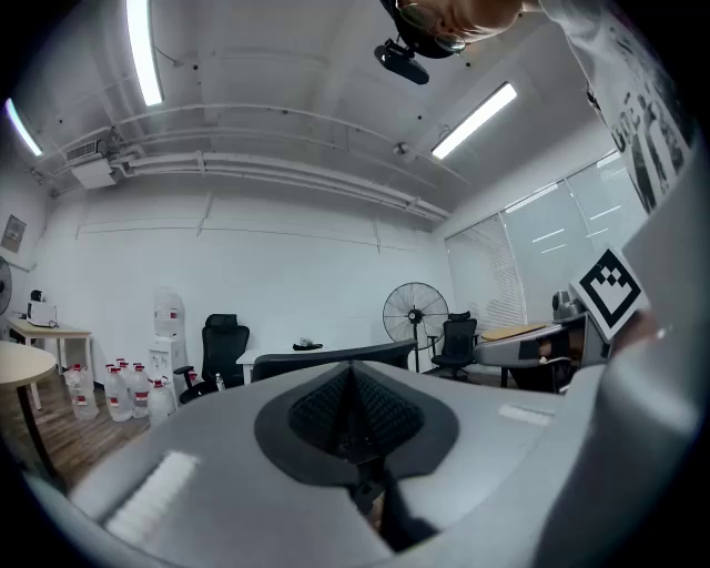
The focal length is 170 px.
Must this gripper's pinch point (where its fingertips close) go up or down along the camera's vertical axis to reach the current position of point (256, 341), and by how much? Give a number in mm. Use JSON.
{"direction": "down", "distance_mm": 604}

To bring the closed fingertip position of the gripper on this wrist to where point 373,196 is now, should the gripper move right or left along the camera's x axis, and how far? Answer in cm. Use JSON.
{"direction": "right", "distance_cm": 27.2}

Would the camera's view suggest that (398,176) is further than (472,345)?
Yes

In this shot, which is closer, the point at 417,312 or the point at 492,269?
the point at 417,312

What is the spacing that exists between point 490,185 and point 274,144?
3.54 meters

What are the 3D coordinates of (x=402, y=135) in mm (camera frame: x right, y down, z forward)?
(806, -2425, 2219)

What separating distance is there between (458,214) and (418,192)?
1030 mm

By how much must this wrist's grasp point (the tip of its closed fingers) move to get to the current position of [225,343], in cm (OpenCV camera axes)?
(-129.5, 57.7, 127.6)

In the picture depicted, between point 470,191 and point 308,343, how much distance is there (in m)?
3.58

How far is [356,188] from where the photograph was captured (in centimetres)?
211.0

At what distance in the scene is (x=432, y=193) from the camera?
3.24m

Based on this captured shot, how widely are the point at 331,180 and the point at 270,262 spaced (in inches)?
50.61

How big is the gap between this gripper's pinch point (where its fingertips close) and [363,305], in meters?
2.16

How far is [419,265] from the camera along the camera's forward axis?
9.569 feet

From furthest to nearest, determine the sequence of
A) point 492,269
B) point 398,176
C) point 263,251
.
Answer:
point 398,176, point 492,269, point 263,251

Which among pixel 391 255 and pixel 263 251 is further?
pixel 391 255

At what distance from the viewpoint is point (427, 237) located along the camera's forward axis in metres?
3.24

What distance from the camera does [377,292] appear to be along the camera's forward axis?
2.39m

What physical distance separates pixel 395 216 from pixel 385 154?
1.17 metres

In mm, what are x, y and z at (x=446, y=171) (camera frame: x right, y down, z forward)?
(1922, -2276, 2848)

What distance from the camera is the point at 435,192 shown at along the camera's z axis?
3.16 meters

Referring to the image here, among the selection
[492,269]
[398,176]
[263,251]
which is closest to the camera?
[263,251]

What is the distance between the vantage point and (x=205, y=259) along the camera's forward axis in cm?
153.6

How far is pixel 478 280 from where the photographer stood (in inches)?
94.86

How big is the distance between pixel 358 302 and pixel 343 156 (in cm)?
245.9

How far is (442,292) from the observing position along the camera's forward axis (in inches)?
117.40

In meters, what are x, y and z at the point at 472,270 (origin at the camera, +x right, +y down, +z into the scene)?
(2.026, -0.184, 2.521)
